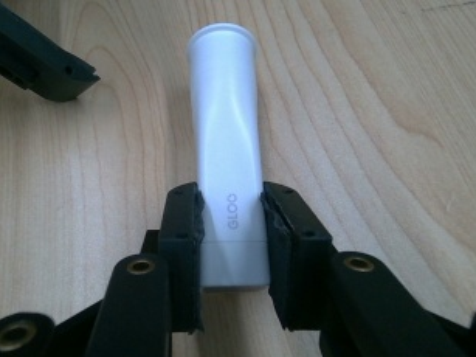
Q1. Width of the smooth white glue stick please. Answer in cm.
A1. 1.6

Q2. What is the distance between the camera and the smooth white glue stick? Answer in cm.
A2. 9.8

